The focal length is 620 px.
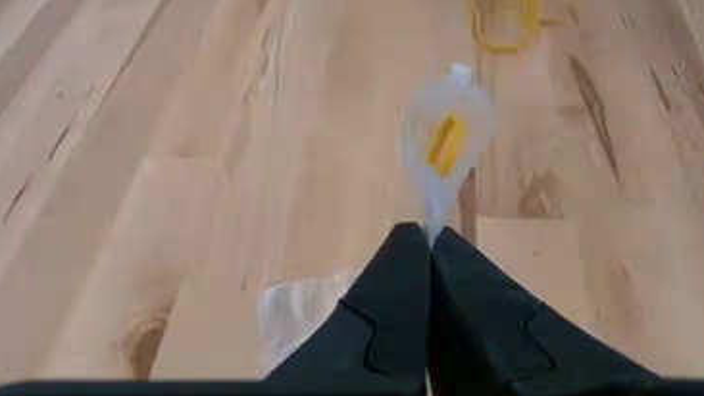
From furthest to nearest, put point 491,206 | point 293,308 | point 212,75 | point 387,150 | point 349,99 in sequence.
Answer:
point 212,75, point 349,99, point 387,150, point 491,206, point 293,308

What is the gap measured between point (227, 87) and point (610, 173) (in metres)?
0.22

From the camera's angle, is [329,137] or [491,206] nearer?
[491,206]

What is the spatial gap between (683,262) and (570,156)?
75 mm

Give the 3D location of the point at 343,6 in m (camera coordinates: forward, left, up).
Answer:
(0.416, 0.006, 0.130)

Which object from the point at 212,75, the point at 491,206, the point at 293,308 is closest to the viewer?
the point at 293,308

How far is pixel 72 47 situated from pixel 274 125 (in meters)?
0.17

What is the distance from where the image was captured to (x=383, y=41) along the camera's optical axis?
38.8cm

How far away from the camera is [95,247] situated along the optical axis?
0.30 m

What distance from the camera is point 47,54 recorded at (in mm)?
405

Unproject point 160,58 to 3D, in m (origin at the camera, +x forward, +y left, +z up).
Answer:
(0.393, 0.121, 0.089)

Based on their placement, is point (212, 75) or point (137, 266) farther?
point (212, 75)

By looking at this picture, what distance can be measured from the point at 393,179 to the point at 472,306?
9.49 inches

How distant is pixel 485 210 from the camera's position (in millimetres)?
299

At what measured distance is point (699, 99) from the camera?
0.33 metres

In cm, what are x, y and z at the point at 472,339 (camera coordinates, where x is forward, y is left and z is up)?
(7.1, -1.3, -1.6)

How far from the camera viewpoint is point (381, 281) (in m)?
0.08

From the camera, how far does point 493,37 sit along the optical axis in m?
0.38

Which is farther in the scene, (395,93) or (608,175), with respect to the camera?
(395,93)

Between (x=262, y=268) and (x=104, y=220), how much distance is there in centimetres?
8.8

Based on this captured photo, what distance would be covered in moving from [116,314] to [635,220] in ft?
0.78

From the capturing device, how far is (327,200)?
1.017 ft

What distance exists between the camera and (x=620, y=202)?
29.5 centimetres
